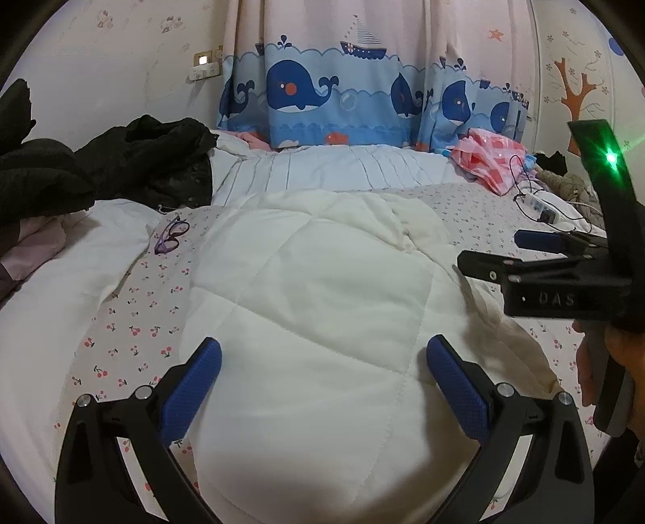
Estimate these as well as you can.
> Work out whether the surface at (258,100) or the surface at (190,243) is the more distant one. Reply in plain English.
The surface at (258,100), by depth.
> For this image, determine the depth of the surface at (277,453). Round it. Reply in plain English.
The surface at (277,453) sits about 8cm away.
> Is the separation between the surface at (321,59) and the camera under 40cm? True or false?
false
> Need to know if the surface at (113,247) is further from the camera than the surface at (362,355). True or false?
true
